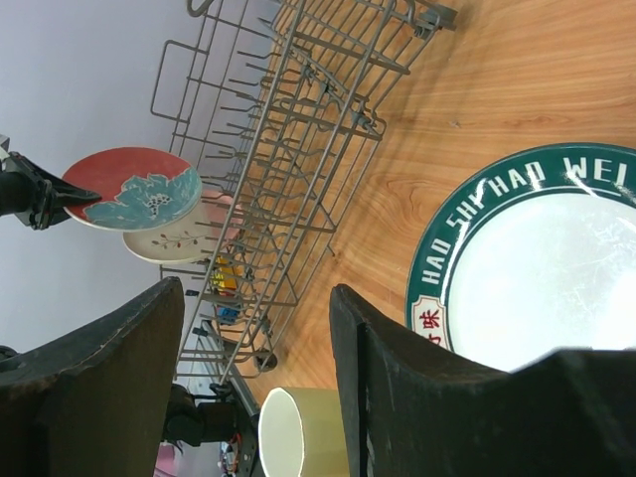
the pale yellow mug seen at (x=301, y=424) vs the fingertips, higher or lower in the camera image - Lower
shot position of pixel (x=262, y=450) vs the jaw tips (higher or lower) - Lower
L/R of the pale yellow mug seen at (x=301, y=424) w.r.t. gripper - Right
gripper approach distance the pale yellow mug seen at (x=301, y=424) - 1.8 cm
